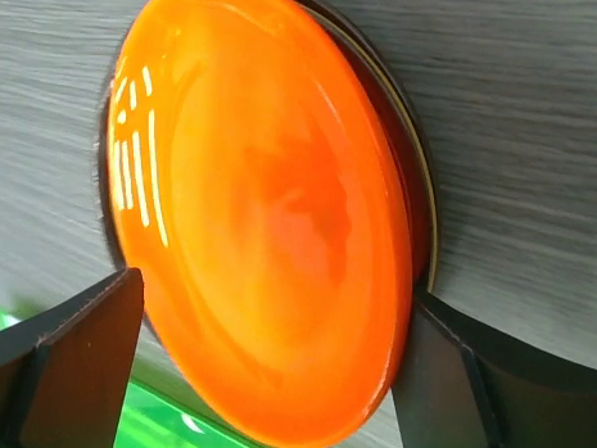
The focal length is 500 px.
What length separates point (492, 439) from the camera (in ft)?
0.251

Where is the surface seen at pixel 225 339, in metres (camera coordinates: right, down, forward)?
(-0.027, 0.043, 0.186)

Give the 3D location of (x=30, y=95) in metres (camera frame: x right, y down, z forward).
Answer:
(-0.151, -0.072, 0.272)

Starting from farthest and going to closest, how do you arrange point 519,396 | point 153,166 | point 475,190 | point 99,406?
point 153,166 → point 475,190 → point 99,406 → point 519,396

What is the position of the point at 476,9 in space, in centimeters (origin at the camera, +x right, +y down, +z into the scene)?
(4.9, -5.9, 14.0)

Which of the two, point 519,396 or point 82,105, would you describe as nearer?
point 519,396

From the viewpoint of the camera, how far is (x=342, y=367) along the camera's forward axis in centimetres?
14.7

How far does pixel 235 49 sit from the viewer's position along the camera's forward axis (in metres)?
0.147

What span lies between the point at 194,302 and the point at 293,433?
0.201 feet

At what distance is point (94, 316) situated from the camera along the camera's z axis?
0.106 metres

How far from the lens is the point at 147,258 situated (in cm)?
20.0

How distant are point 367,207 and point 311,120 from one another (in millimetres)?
31

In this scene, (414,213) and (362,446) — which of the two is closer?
(414,213)

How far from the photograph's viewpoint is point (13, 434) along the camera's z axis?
73 mm

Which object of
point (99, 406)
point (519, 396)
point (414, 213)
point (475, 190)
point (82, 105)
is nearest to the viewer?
point (519, 396)

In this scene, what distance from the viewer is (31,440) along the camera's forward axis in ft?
0.256

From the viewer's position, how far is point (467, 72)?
0.145 meters

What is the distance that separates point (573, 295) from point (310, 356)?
0.078 meters

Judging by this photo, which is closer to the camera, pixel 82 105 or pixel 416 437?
pixel 416 437

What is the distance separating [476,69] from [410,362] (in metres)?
0.083

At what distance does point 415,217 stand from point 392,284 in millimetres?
20

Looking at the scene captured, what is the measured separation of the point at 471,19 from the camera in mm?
141

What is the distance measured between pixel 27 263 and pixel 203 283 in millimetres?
196
